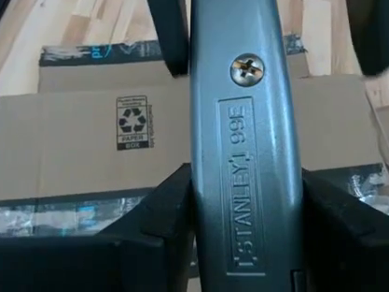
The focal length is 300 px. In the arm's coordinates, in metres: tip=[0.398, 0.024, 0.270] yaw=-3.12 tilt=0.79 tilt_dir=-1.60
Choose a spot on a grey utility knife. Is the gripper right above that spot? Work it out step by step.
Grey utility knife: at (240, 133)
Spot straight below the gripper: (241, 178)
Offset right in the image ≈ -0.004 m
Offset up in the image ≈ 0.004 m
Image right, in the arm's axes = (cos(yaw), sin(yaw)) = (cos(-3.12), sin(-3.12)) = (-1.000, -0.022)
Image up, in the arm's axes = (-sin(yaw), cos(yaw)) = (0.022, -1.000)
Move = offset right * image right + offset up * image up = -0.004 * (-1.000, -0.022) + 0.004 * (0.022, -1.000) = (0.004, -0.004) m
Goal = tip + move = (0.398, 0.024) + (0.004, -0.004) = (0.402, 0.020) m
Length of the move = sqrt(0.004^2 + (-0.004)^2) = 0.006 m
Lined up (within 0.02 m)? 0.006 < 0.02, so yes
